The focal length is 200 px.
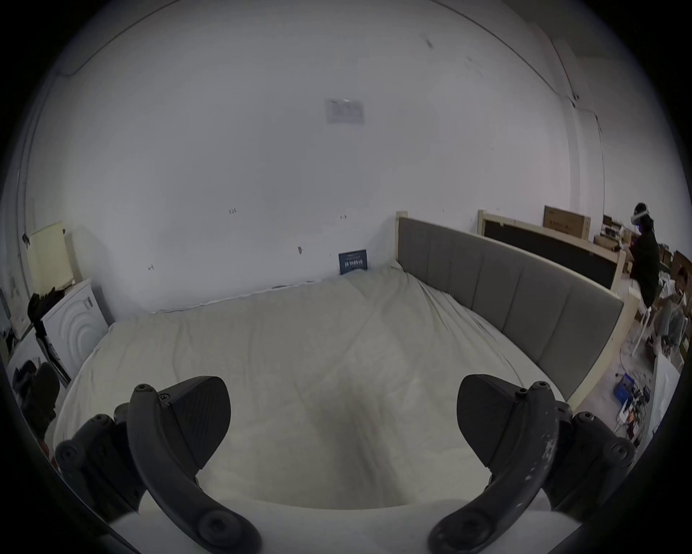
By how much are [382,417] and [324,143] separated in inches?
47.84

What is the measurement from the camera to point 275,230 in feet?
3.497

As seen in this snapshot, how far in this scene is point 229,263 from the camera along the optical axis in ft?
3.436

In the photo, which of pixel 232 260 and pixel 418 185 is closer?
pixel 232 260

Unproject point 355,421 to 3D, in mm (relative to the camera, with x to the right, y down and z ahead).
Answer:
(22, 333, 400)

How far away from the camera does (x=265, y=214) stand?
1019 millimetres

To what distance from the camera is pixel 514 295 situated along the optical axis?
478mm

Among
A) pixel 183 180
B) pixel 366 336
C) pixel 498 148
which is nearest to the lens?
pixel 366 336

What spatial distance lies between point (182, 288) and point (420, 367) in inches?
51.95

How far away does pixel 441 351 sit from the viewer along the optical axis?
556 mm

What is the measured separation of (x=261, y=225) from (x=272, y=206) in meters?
0.119

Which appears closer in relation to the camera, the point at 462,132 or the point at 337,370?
the point at 337,370

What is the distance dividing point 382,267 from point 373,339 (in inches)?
26.23

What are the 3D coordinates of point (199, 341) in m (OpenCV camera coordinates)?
(-0.596, 0.260, 0.666)

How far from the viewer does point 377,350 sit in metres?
0.598

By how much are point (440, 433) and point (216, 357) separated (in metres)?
0.714

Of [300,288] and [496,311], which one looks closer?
[496,311]

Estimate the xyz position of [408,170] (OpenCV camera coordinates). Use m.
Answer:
(0.396, -0.680, 1.145)

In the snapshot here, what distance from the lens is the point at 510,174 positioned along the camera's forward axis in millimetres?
1374

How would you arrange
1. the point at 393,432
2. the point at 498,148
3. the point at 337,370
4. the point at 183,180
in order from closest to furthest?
the point at 393,432 → the point at 337,370 → the point at 183,180 → the point at 498,148

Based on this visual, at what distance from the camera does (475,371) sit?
1.515ft

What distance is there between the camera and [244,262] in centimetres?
107.0

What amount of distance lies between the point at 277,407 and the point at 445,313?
630 millimetres
